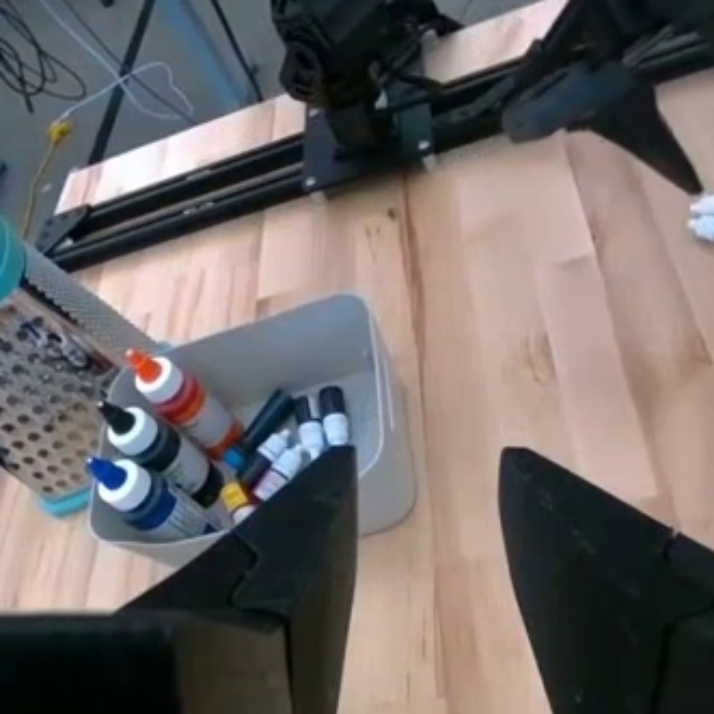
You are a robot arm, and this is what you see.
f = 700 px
[request] Across and up/down, how far is the small bottle at (158, 510) from where the TCP is pointing (cm)? Positive means right and up.
[reply] -13.9, -17.4
[request] How far sideways must you move the gripper to be aligned with the grey plastic bin at (307, 348) (cm)? Count right as positive.
[reply] -5.4
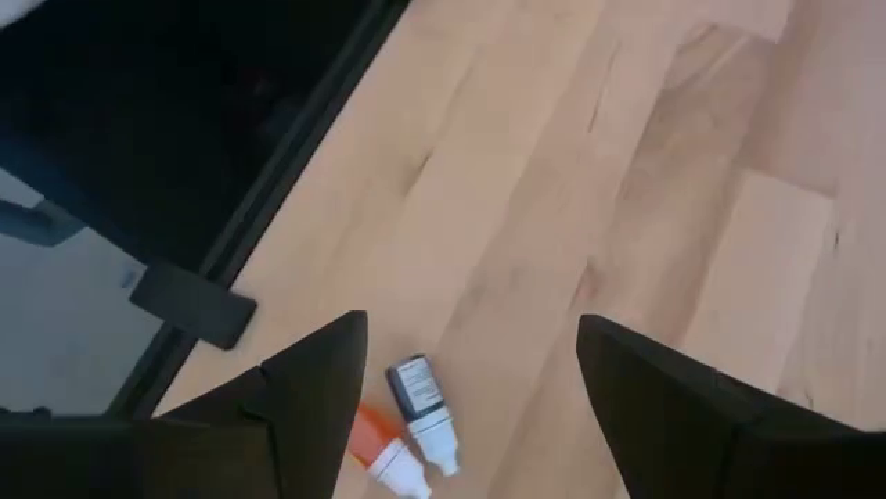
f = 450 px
[request] Across and up/down, how far is the tiny bottle at (410, 380) from where the TCP is pointing (cm)? Use signs: + is right and up.
[reply] -2.3, -5.9
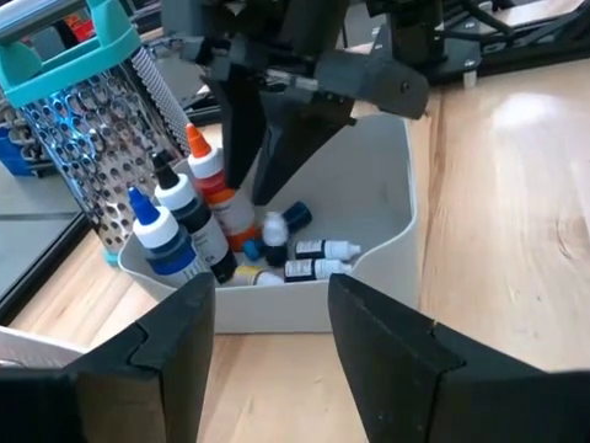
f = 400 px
[request] Across and up/down, how far is the grater at (94, 99) from where the TCP is pointing (cm)? Use signs: + is right and up.
[reply] -12.9, 4.2
